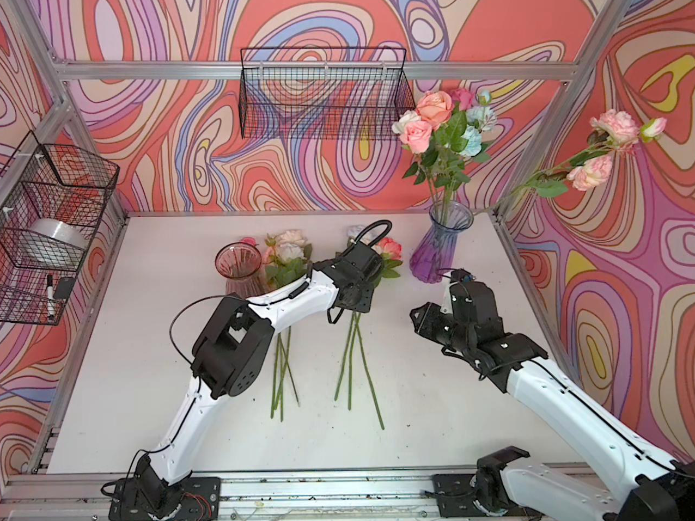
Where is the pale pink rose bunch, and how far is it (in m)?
(612, 131), 0.671 m
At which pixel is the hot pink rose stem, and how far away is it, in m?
(464, 99), 0.881 m
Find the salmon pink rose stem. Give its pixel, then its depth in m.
(434, 108), 0.779 m
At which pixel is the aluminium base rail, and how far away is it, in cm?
(385, 514), 73.8 cm
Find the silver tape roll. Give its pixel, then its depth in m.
(49, 233), 0.751 m
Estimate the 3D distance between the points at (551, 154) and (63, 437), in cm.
134.6
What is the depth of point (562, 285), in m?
1.010
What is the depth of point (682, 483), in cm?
43.1
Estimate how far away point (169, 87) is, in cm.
96.7
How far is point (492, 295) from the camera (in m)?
0.630
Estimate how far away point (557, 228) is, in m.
1.031
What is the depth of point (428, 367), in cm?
93.2
